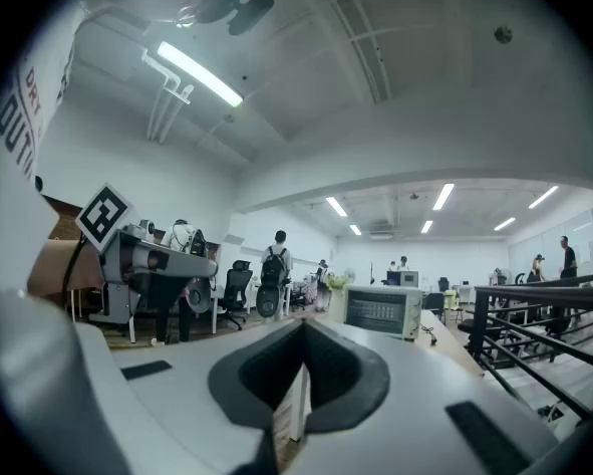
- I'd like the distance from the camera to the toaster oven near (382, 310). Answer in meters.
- The toaster oven near (382, 310) lies at roughly 0.682m from the camera.
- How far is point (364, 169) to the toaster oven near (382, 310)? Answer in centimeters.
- As the crow flies, point (364, 169) to the toaster oven near (382, 310) is 151.8cm.
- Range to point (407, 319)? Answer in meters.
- The range from the camera to point (407, 319) is 0.570m.
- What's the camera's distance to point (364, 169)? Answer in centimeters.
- Measured from the camera, point (364, 169) is 157.0cm away.
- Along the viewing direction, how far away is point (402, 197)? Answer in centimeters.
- The camera is separated from point (402, 197) by 399.6cm.
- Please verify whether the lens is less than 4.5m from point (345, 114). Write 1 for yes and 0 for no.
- 1
